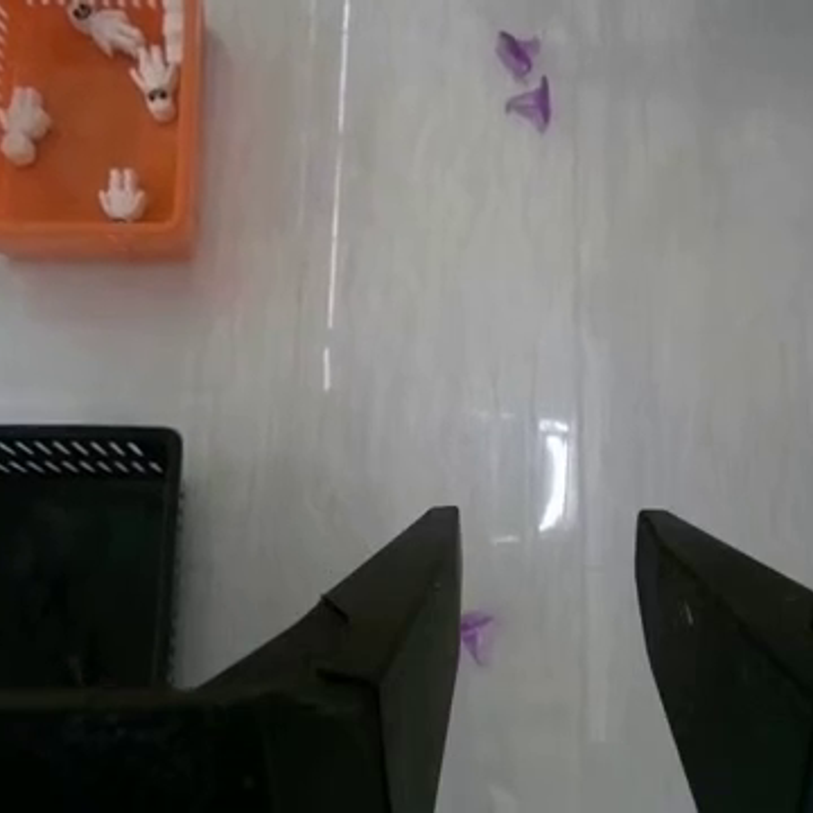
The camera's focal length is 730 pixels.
Should the jaws be shifted right to match up with the black basket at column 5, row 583?
Answer: Nope.
Gripper vs the black basket in the camera picture: move up or move down to point straight at it?
Answer: down
What forward distance along the tool axis separates the fingertips from the black basket? Give it in centimetres. Roughly is fine. Digits only.
Answer: 16
